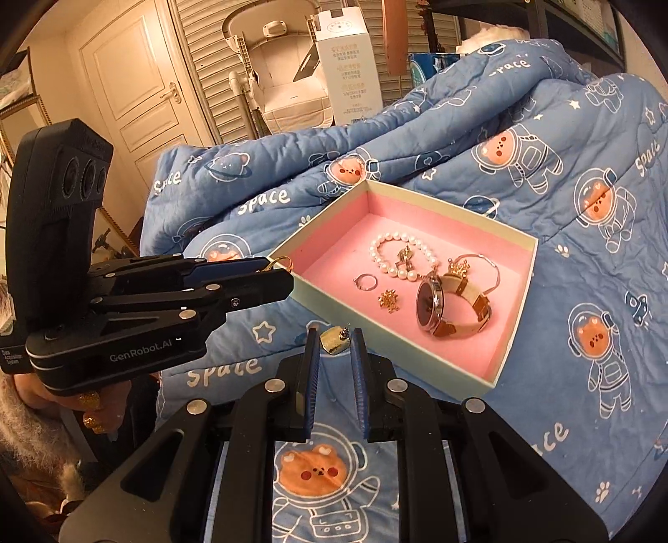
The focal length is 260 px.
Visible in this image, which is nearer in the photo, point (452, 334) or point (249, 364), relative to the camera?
point (452, 334)

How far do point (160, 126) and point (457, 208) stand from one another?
7.336 feet

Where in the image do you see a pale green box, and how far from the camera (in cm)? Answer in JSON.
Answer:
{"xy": [388, 338], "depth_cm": 16.0}

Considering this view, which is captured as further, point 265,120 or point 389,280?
point 265,120

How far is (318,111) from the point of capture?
1.021 meters

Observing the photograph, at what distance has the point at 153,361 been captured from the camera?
0.070 meters

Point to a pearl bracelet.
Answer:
(397, 255)

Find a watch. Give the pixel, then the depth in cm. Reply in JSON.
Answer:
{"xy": [442, 307], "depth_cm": 17.3}

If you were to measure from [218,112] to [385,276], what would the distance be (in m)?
1.410

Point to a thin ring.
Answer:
[365, 282]

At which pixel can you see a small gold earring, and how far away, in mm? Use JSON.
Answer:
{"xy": [332, 342], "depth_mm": 125}

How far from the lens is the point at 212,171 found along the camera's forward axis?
0.955 feet

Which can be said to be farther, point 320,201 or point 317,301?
point 320,201

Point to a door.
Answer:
[138, 84]

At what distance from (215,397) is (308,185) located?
261 millimetres

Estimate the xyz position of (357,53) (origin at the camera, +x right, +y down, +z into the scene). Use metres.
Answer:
(0.051, -0.451, 0.395)

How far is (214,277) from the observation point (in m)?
0.149

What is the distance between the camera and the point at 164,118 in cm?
144.1

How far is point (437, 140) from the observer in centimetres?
27.4

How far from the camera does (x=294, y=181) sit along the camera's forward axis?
323mm

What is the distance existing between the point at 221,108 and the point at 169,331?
1.471m

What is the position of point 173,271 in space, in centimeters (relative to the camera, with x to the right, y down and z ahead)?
(-10.0, 0.1, 13.9)

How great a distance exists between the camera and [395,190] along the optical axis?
0.860ft
